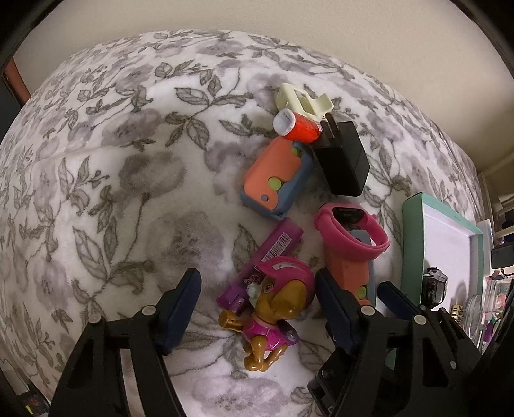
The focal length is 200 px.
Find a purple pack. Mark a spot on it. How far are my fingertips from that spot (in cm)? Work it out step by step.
Where the fingertips would meet: pixel (255, 271), depth ≈ 13.1 cm
Purple pack: pixel (286, 235), depth ≈ 13.9 cm
Ahead = object depth − fingertip depth = 13.9 − 13.1 = 0.8 cm
Right of the fingertips ≈ 2.2 cm
Down from the fingertips ≈ -2.4 cm
Distance = √(ahead² + right² + down²) = √(0.8² + 2.2² + (-2.4)²) = 3.4 cm
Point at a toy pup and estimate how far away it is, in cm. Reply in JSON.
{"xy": [286, 293], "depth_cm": 9.7}
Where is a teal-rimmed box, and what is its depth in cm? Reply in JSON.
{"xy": [423, 212], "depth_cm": 13.8}
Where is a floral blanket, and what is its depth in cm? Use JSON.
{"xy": [125, 159], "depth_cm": 14.9}
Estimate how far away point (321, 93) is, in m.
0.191
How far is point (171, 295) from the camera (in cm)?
8.3
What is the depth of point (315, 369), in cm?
12.3
